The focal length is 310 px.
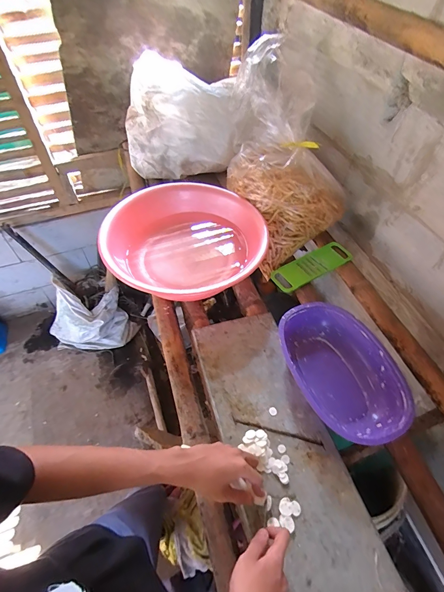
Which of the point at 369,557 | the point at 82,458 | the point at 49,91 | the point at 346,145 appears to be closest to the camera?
the point at 82,458

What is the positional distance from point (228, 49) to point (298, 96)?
60.5 centimetres

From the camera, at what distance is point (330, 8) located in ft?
2.620

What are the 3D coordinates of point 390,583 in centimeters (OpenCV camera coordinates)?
(25.7, 43.8, 47.3)

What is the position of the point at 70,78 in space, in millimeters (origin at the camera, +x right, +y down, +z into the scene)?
(-558, -801, 1146)

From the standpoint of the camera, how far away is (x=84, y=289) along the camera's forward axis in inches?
62.78

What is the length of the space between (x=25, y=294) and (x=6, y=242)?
354 millimetres

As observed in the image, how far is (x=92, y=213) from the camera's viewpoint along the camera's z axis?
1481 mm

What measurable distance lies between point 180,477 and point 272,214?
65.6 centimetres

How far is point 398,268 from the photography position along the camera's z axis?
86.3 cm

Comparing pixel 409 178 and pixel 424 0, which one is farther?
pixel 409 178

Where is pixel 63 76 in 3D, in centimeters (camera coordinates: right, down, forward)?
(-60.7, -83.9, 118.5)

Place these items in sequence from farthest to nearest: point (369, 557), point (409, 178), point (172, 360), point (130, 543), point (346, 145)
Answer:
point (346, 145)
point (409, 178)
point (172, 360)
point (130, 543)
point (369, 557)

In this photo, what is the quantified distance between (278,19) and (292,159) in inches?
28.40

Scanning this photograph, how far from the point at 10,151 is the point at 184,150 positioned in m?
0.761

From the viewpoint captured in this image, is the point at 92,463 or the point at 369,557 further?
the point at 369,557

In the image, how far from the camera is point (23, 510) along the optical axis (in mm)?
1236

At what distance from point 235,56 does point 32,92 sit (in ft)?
2.655

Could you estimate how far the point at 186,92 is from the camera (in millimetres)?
992

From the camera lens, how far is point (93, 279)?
5.476ft

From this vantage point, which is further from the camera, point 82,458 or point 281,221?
point 281,221

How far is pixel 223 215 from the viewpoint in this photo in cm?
91.1

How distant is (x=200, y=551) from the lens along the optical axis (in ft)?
2.808
